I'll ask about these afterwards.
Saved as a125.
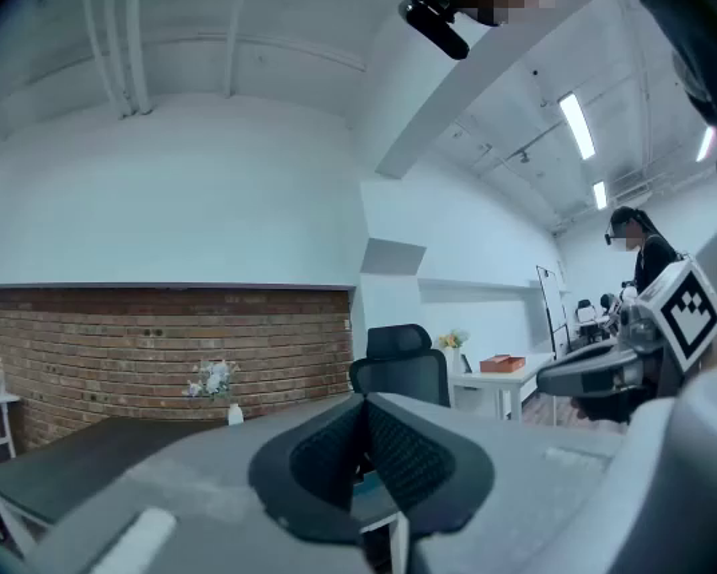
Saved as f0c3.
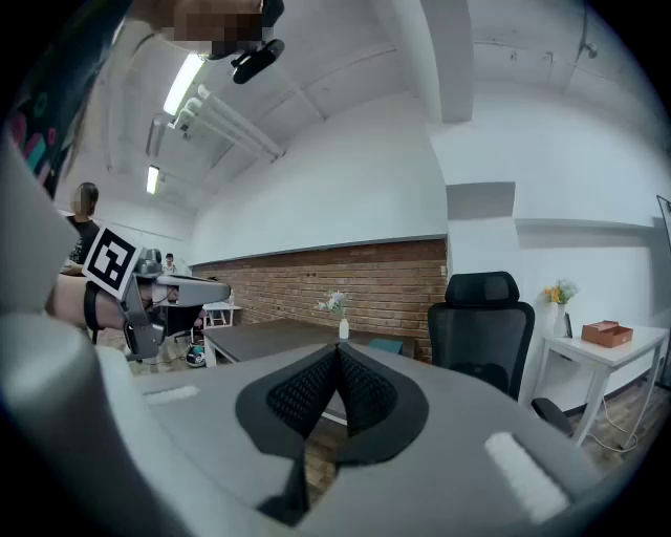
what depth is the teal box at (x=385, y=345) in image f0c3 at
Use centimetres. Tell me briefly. Looks like 64.5 cm.
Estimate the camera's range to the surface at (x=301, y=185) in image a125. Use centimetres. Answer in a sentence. The depth is 114.6 cm.
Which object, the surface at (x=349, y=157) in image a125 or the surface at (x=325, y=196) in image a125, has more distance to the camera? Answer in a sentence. The more distant is the surface at (x=349, y=157) in image a125.
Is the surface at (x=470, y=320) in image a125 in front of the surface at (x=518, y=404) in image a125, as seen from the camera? No
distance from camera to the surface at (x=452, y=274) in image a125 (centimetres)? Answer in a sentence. I'd say 144.0 cm.
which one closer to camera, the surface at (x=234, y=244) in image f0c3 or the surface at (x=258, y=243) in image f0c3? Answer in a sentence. The closer one is the surface at (x=258, y=243) in image f0c3.
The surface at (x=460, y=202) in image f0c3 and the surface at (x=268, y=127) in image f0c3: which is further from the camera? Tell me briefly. The surface at (x=268, y=127) in image f0c3, by depth.
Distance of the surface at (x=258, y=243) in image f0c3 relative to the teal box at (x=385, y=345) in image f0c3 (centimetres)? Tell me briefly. Best guess: 165.9 cm.
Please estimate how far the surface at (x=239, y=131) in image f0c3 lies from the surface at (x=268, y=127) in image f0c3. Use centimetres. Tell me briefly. Just about 55.0 cm.
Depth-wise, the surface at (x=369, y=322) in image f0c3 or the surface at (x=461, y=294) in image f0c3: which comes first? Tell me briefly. The surface at (x=461, y=294) in image f0c3, I think.
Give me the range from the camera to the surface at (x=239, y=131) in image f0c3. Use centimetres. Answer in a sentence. That's 133.9 cm.
